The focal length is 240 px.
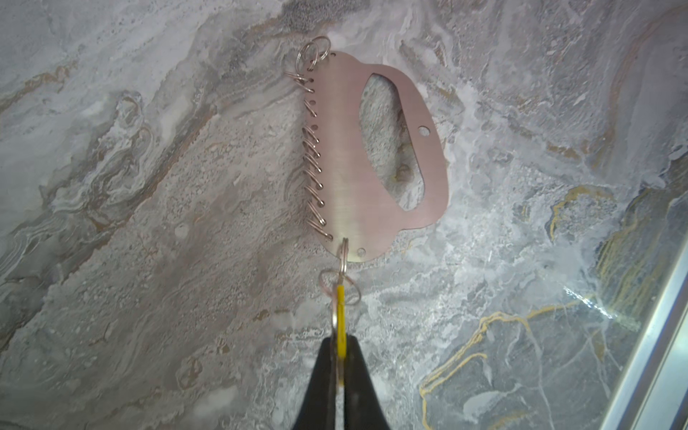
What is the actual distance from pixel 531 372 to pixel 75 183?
0.351 m

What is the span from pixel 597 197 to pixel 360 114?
0.578ft

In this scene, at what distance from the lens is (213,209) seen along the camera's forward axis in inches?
6.99

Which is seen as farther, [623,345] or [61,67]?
[61,67]

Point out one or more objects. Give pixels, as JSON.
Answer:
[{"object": "keyring", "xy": [346, 167]}, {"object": "yellow key tag", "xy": [340, 316]}]

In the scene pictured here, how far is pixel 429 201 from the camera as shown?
0.567 feet

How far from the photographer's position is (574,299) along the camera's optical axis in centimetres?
16.5

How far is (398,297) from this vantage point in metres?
0.169

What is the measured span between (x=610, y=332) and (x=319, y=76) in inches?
10.33

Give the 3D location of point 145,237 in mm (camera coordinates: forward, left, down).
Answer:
(178, 144, 18)

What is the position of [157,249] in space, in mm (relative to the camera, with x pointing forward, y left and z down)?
(177, 135, 27)

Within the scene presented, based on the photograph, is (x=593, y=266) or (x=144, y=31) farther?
(x=144, y=31)

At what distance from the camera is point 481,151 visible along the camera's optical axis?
174mm

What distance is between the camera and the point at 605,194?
169 mm

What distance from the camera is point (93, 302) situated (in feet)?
0.574

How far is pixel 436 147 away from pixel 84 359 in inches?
11.42

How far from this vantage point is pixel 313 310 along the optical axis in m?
0.170
